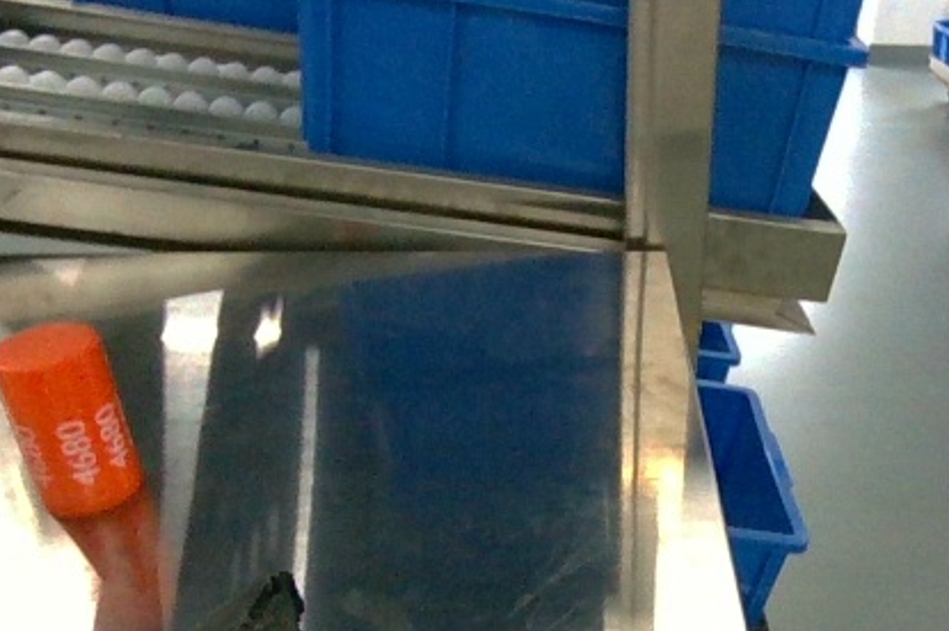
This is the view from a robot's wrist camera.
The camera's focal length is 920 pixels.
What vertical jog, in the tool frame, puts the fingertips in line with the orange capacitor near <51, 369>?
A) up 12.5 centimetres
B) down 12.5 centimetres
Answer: B
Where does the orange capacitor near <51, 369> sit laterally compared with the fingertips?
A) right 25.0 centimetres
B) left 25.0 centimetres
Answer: B
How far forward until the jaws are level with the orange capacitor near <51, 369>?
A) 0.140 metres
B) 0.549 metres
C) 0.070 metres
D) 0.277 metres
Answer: D
